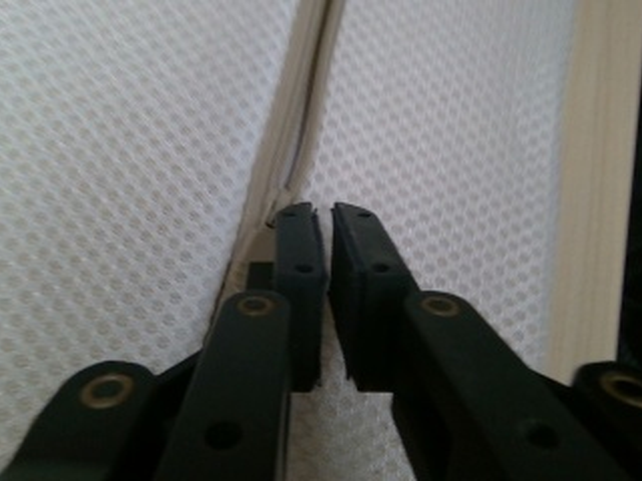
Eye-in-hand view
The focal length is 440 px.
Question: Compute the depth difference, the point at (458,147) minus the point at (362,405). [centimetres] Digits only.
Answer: 3.2

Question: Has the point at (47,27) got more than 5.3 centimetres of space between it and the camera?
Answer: Yes

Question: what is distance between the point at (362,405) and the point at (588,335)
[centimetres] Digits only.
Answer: 7.3

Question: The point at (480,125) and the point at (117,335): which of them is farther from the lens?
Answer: point at (480,125)

